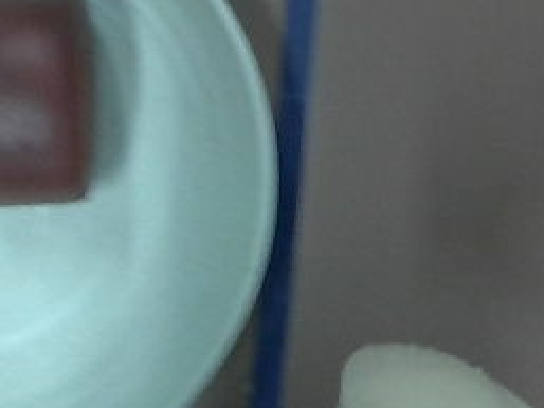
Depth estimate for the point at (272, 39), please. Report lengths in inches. The depth is 12.0 inches.
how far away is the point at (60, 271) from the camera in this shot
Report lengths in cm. The camera is 31.2 centimetres from the point at (60, 271).
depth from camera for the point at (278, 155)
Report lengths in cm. About 30.7 centimetres.
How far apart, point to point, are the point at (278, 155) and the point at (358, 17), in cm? They're about 5.0 centimetres apart.
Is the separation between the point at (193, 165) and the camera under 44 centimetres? Yes.
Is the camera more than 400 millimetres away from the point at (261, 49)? No.
